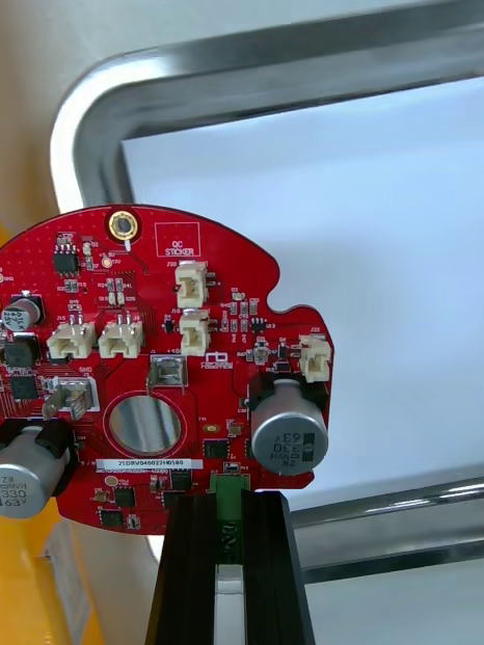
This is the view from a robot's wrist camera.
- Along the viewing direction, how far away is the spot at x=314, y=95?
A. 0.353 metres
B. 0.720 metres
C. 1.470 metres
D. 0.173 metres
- D. 0.173 metres
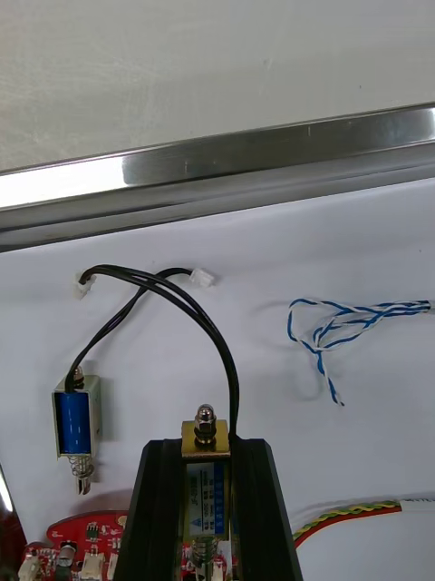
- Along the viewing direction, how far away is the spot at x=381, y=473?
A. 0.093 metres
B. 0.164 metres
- B. 0.164 metres
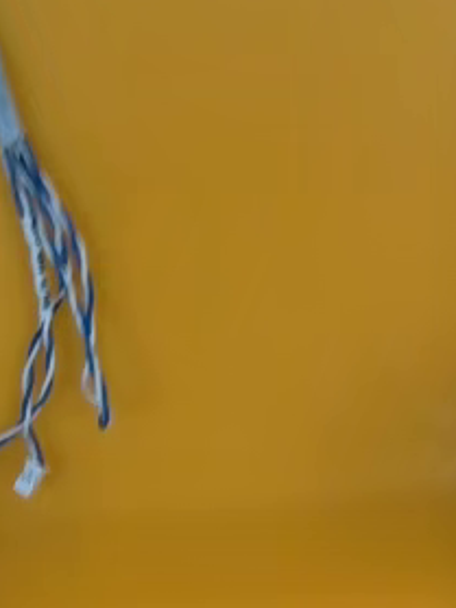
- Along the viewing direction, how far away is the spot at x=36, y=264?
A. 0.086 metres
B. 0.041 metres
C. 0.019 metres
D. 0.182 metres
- D. 0.182 metres
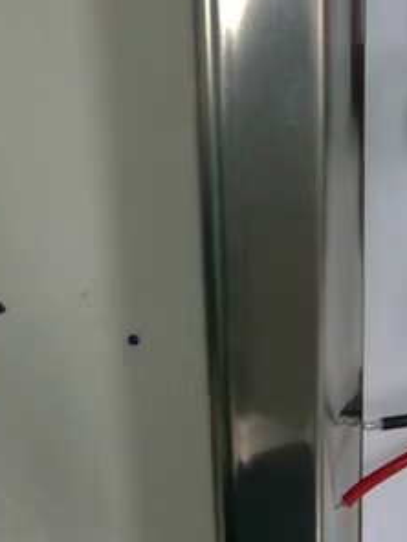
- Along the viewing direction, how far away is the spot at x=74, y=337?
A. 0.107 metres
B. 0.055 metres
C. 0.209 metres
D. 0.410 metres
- A. 0.107 metres
